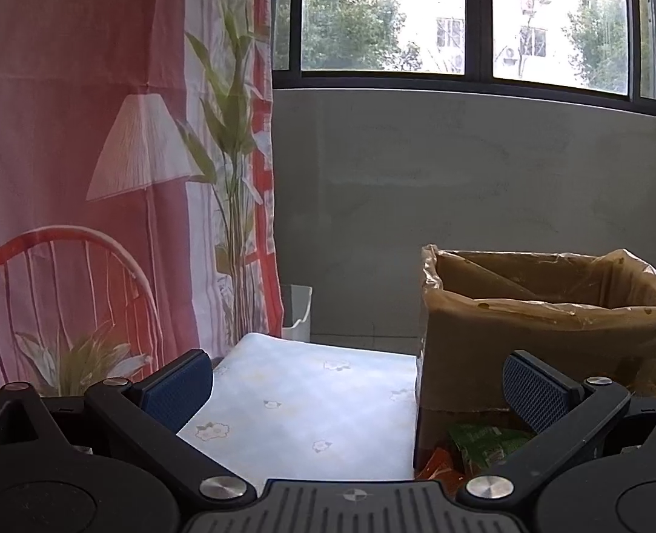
### Please report the distance between the lens and the surface at (x=521, y=57). No need to be exact. Spell it out.
Five feet

### Please report the distance between the lens and the surface at (x=526, y=31). No need to be exact. Spell it out.
Five feet

### Please report the distance between the lens and the surface at (x=317, y=66). No need to be exact. Spell it out.
Six feet

